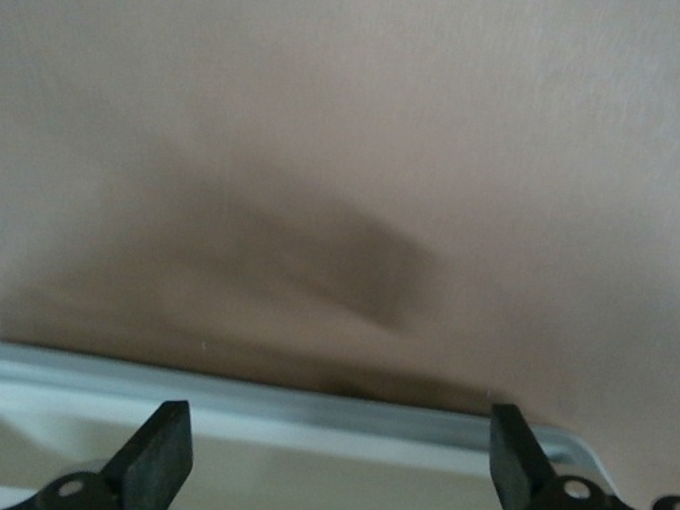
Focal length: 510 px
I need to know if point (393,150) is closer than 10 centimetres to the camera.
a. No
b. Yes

a

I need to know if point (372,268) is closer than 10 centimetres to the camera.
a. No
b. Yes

a

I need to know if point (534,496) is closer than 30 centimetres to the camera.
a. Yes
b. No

a

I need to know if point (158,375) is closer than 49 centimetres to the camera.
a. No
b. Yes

b

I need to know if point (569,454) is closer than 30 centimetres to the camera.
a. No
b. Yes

b

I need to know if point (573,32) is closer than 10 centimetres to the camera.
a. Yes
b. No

b

